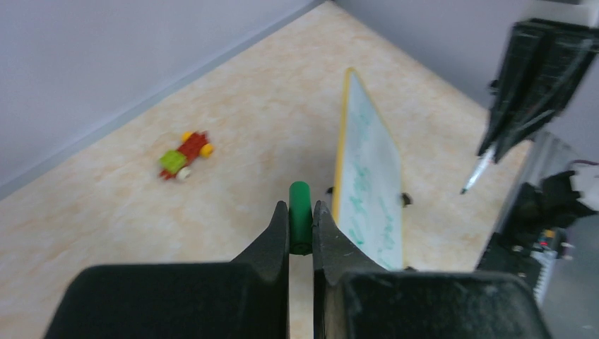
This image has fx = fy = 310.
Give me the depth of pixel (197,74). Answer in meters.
0.689
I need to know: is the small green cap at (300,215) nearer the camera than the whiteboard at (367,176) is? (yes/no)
Yes.
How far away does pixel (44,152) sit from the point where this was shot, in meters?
0.523
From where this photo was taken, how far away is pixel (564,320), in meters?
0.578
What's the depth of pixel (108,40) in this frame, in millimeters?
480
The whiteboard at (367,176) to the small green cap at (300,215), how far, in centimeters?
33.7
